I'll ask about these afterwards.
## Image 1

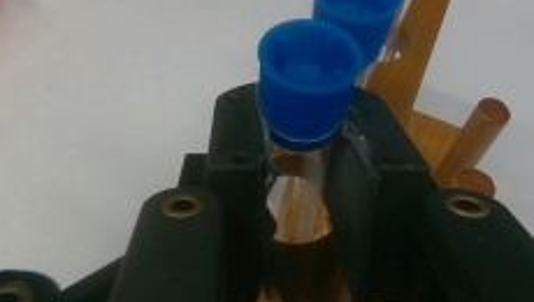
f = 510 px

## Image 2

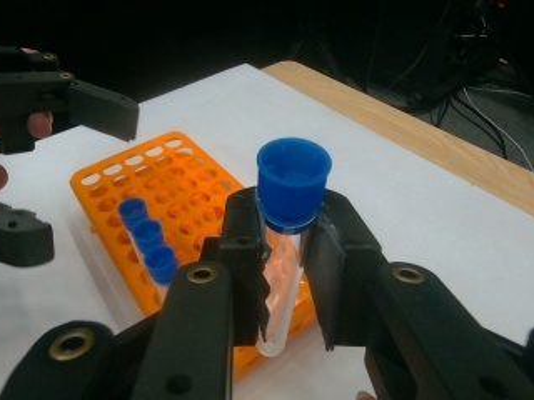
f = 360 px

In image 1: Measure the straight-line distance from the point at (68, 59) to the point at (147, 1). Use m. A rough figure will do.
0.06 m

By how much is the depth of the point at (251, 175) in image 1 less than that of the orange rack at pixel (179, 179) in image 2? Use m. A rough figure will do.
0.26 m

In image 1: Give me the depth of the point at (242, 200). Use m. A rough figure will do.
0.08 m

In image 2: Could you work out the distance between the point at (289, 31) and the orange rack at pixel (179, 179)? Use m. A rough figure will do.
1.41 m

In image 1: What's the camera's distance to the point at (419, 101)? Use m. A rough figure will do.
0.25 m

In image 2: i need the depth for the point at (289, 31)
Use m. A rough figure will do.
1.54 m

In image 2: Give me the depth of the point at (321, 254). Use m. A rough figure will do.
0.08 m

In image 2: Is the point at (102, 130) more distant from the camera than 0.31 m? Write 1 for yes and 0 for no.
0

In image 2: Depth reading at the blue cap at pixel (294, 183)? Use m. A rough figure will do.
0.07 m

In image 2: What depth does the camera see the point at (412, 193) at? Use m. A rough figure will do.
0.38 m

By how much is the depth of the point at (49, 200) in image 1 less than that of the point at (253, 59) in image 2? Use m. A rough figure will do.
1.24 m

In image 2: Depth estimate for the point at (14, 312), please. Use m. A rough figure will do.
0.29 m

